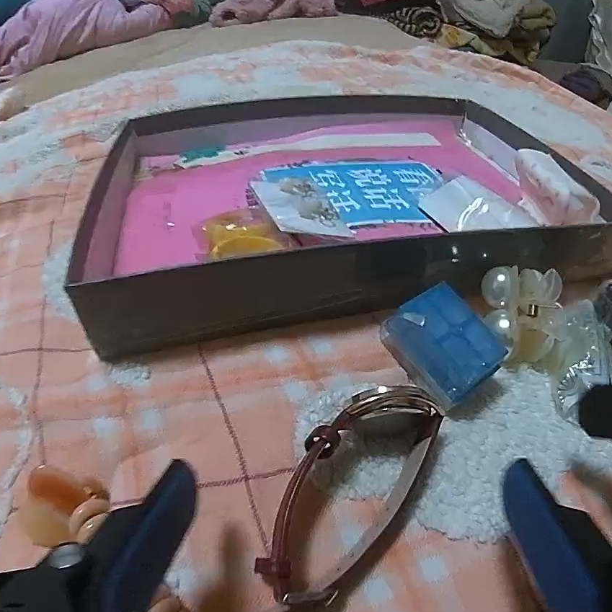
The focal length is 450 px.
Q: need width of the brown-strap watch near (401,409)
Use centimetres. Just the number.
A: 3.4
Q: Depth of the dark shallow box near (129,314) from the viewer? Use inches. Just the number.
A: 6.2
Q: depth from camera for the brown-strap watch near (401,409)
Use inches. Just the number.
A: 6.1
